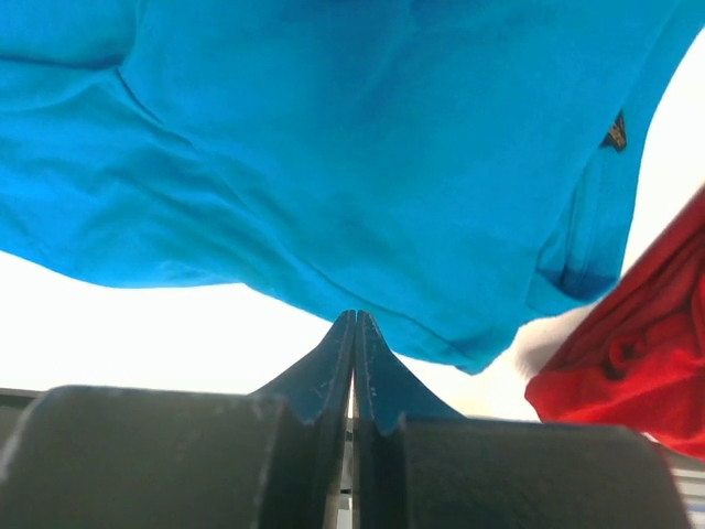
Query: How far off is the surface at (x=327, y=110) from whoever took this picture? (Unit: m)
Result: 0.157
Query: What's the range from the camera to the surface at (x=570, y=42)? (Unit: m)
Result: 0.139
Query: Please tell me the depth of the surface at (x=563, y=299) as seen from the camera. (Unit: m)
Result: 0.194
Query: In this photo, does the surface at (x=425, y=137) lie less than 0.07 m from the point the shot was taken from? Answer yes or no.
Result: No
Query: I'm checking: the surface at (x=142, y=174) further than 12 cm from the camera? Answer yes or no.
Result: Yes
